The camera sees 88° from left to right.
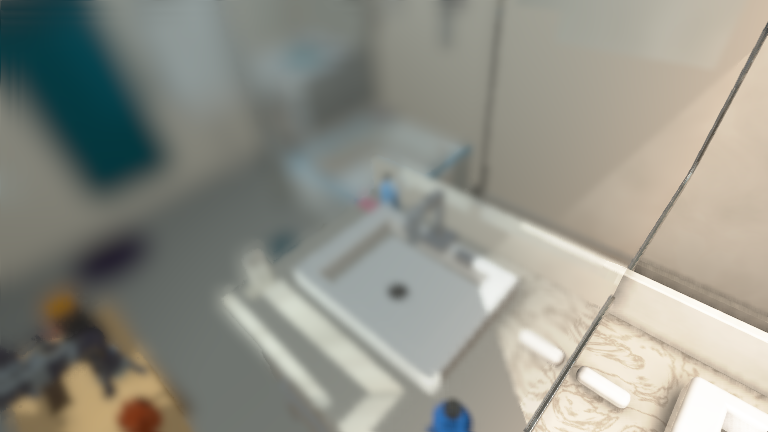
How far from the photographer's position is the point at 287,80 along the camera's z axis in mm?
71

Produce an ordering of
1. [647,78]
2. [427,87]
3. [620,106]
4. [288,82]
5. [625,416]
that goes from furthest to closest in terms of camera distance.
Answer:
[625,416], [647,78], [620,106], [427,87], [288,82]

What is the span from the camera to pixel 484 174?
0.149 m

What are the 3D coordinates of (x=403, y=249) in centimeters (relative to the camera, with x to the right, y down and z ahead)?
(0.6, 1.1, 12.8)

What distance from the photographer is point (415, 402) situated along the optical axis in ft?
0.672

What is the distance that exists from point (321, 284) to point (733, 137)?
7.523 feet

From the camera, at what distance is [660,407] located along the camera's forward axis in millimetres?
1007

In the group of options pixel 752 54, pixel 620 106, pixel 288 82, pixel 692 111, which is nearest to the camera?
pixel 288 82

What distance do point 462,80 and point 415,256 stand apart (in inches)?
2.30

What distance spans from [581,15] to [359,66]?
117 mm

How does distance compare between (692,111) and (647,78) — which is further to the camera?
(692,111)

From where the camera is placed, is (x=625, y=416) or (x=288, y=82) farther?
(x=625, y=416)

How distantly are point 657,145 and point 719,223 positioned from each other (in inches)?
78.97

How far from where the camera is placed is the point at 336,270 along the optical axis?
4.16 inches

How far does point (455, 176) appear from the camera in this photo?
0.133 metres

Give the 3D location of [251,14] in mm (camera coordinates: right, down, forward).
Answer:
(-20, -31, 61)

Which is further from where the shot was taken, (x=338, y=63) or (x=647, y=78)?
(x=647, y=78)

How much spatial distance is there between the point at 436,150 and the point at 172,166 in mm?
74

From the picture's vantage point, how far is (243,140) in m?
0.069

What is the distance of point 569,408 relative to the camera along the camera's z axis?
1022 millimetres

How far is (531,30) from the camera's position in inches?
5.07

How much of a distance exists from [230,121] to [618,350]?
1328 mm

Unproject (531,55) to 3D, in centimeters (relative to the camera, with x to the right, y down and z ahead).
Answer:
(5.1, -5.5, 13.6)
